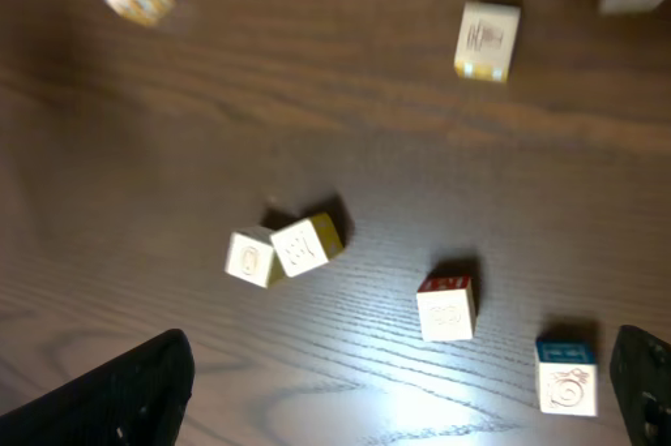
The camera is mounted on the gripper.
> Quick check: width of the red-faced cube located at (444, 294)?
3.2 centimeters
